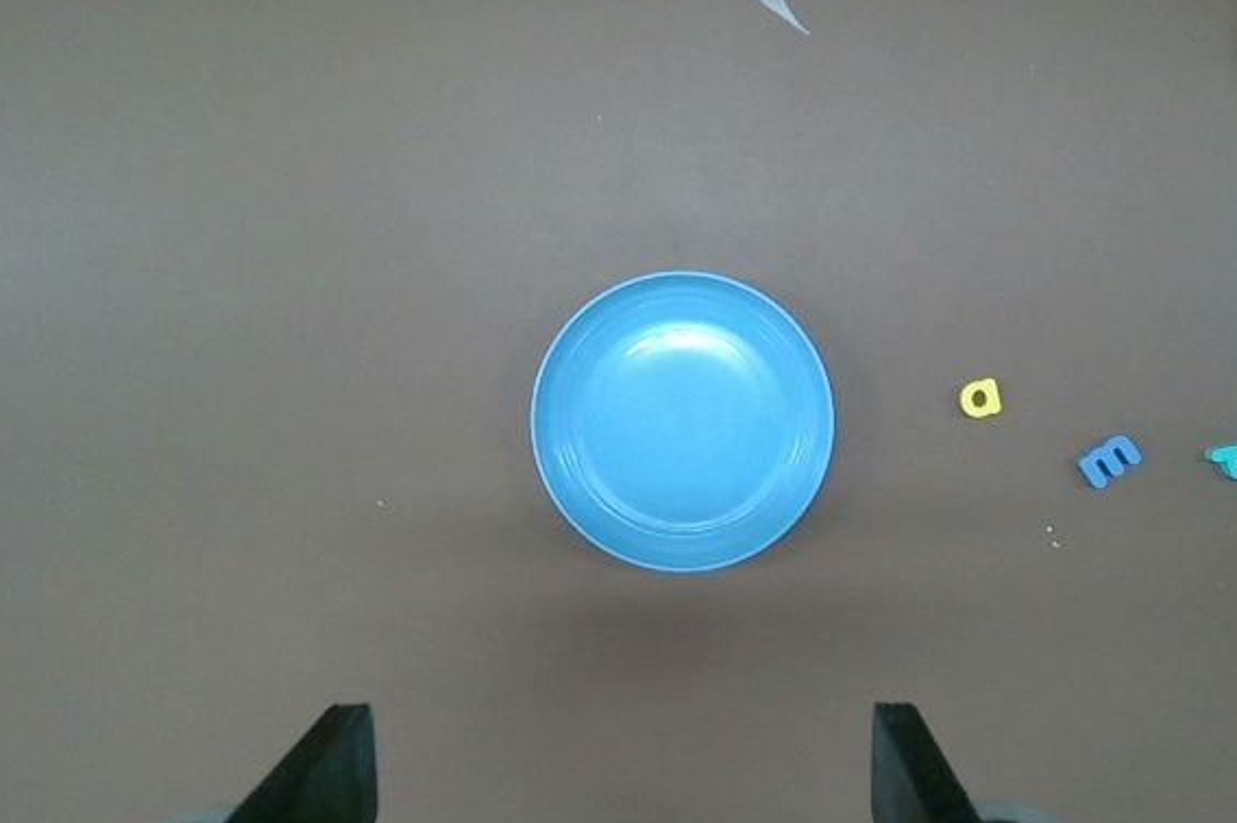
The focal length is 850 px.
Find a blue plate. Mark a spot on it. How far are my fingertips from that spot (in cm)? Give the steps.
Where the fingertips would meet: at (626, 722), depth ≈ 16.4 cm
Blue plate: at (680, 395), depth ≈ 56.8 cm
Forward = object depth − fingertip depth = 56.8 − 16.4 = 40.4 cm
Right of the fingertips ≈ 1.1 cm
Down from the fingertips ≈ -6.8 cm
Distance = √(forward² + right² + down²) = √(40.4² + 1.1² + (-6.8)²) = 41.0 cm
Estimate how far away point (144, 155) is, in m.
0.571
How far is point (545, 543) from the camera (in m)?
0.587
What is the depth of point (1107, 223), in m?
0.555
